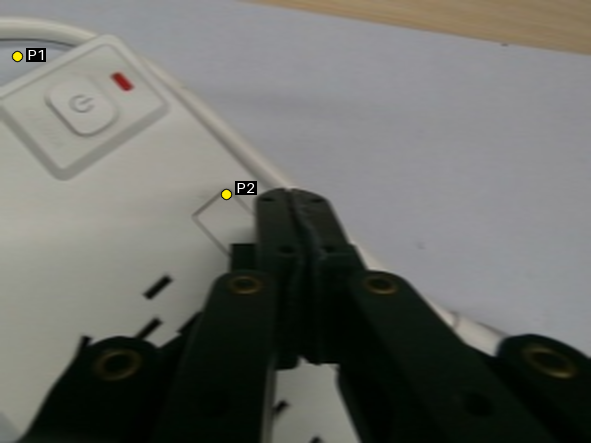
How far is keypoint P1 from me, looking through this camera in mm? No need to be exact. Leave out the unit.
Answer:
129
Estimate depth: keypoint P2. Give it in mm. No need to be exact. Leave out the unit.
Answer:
114
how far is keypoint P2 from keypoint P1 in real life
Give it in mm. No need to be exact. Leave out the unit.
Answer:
92
